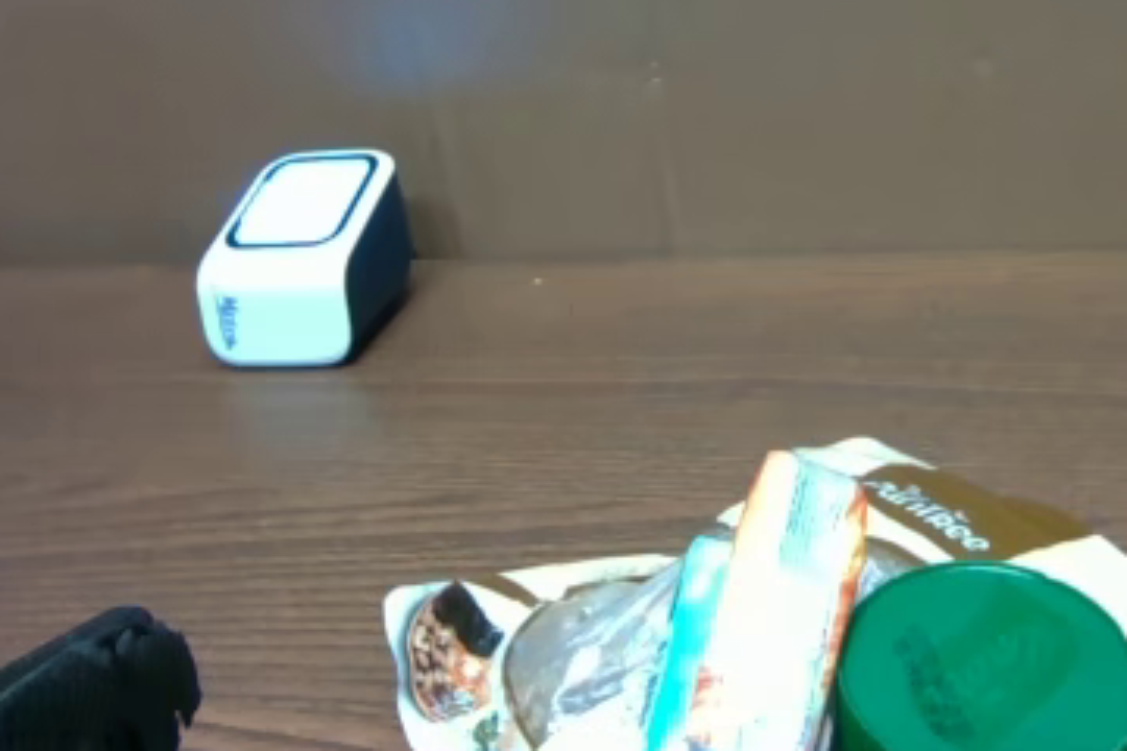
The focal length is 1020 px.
> width of the white barcode scanner?
A: 20 mm B: 63 mm C: 114 mm D: 35 mm
C
> Give me the range from the camera to the white barcode scanner.
A: 79 mm B: 544 mm C: 150 mm D: 286 mm
B
> So how far is the white barcode scanner at x=302, y=276 from the green lid at x=990, y=699?
A: 443 mm B: 277 mm C: 710 mm
A
